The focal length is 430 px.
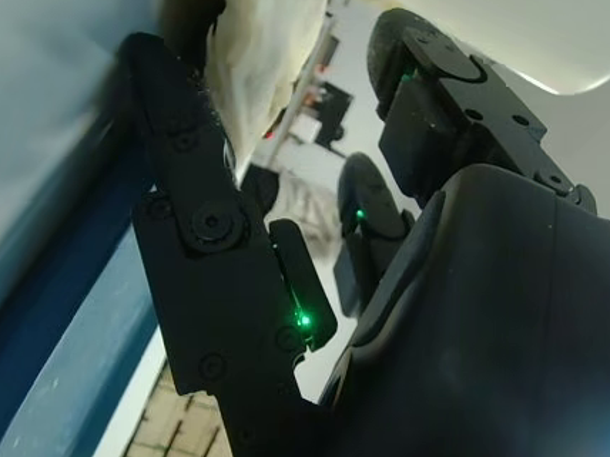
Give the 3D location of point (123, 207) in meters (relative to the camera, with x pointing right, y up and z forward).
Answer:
(-0.042, 0.005, 0.102)

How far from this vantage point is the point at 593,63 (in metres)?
0.196

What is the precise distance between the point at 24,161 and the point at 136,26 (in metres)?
0.039

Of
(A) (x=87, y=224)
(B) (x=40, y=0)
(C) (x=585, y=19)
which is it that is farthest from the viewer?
(C) (x=585, y=19)

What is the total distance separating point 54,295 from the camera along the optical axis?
8.8 cm

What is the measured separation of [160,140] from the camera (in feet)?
0.276

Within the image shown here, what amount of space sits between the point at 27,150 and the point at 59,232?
0.100ft

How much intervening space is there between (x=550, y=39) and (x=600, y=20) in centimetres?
2.1

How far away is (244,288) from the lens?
7.5cm

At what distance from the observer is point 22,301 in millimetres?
88

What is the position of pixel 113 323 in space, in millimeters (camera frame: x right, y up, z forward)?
(-86, -43, 195)

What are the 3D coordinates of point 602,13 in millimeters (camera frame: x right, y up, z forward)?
(129, 93, 183)

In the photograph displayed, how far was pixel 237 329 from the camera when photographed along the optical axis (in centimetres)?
7.3

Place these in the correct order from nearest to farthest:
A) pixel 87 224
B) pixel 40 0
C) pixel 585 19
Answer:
1. pixel 40 0
2. pixel 87 224
3. pixel 585 19

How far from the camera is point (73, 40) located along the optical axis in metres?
0.079

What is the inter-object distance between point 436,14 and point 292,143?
14.042 ft

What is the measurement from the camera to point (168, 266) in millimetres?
76

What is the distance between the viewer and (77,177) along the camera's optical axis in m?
0.104

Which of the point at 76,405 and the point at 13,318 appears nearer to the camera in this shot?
the point at 13,318

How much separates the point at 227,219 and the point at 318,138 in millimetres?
4505

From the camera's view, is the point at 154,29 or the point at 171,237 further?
the point at 154,29

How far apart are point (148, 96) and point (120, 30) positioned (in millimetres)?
17

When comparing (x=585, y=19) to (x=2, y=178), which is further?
(x=585, y=19)
